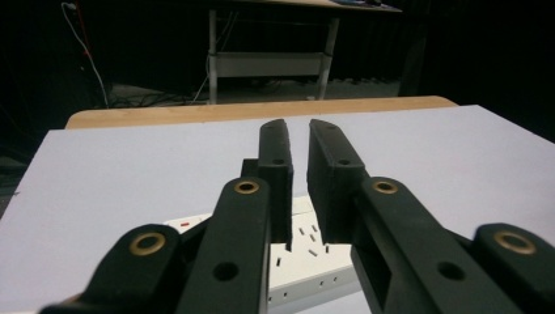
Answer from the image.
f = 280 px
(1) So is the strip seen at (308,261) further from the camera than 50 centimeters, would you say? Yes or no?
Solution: no
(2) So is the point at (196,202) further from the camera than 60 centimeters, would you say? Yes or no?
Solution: no
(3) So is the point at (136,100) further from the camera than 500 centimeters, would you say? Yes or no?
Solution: no
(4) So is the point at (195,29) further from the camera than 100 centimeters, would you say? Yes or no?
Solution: yes
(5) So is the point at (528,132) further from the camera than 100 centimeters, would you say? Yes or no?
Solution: no
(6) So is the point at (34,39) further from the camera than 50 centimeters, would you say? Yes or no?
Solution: yes
